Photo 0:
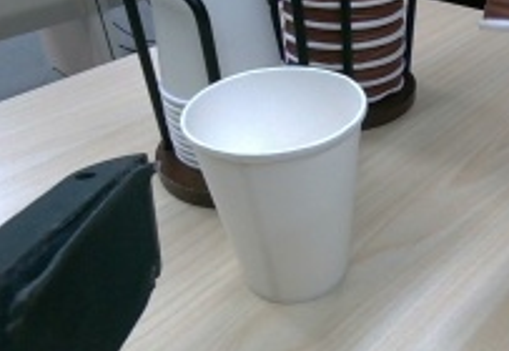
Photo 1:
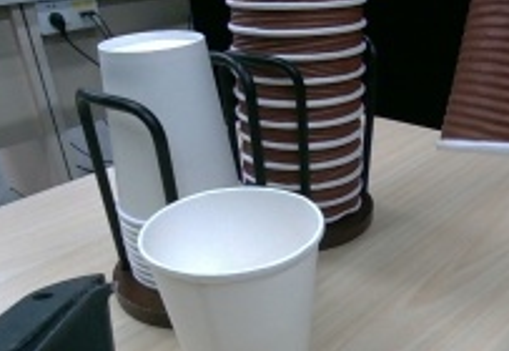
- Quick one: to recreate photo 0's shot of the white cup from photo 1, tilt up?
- No
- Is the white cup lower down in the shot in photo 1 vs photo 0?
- Yes
